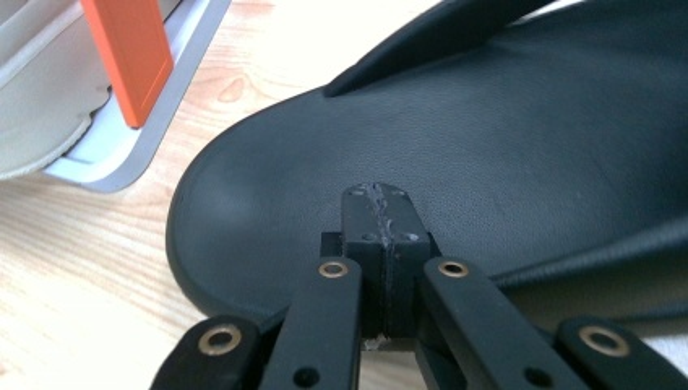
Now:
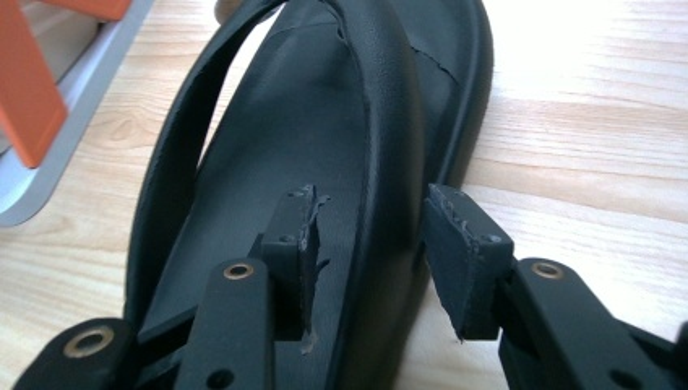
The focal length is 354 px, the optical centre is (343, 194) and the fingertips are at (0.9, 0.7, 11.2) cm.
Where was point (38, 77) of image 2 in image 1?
[147, 8]
